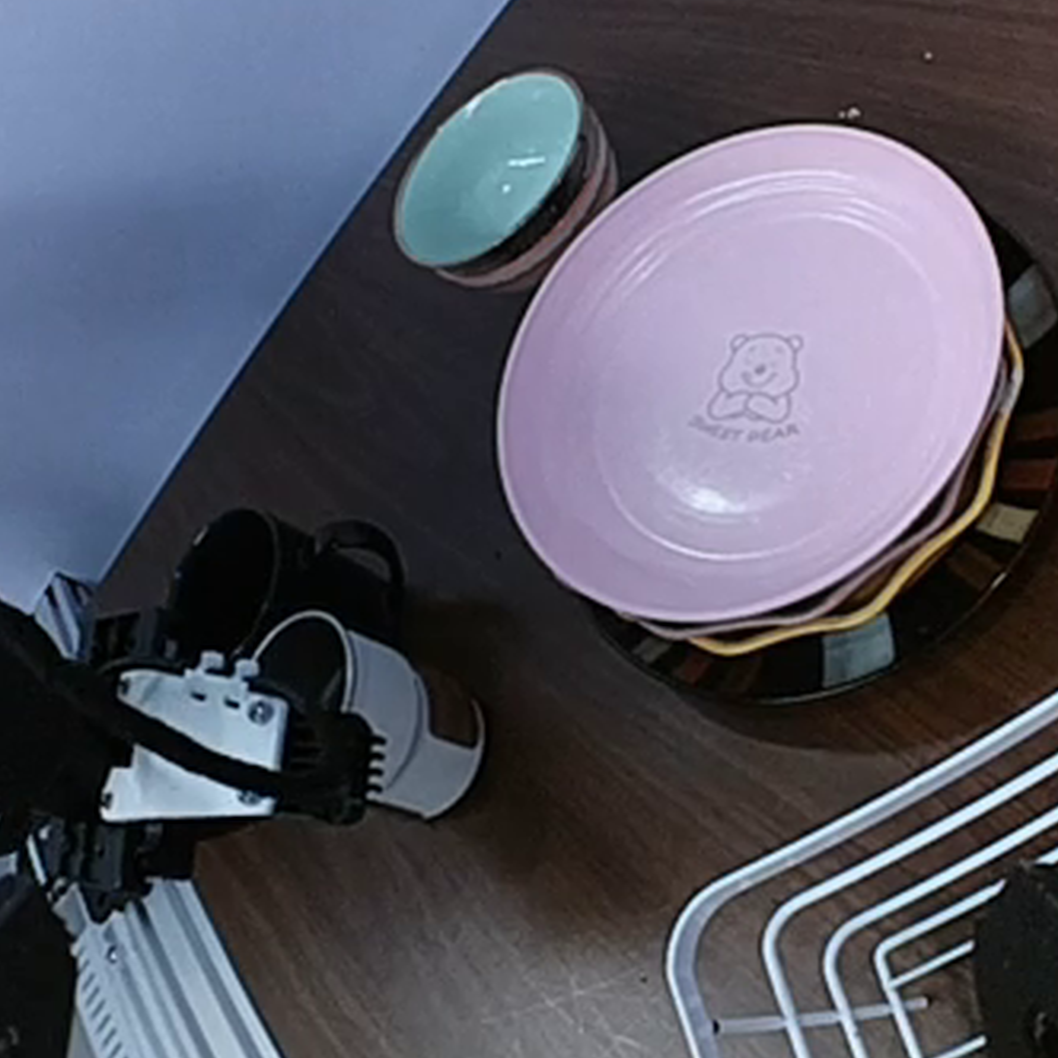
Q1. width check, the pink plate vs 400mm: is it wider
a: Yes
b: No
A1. b

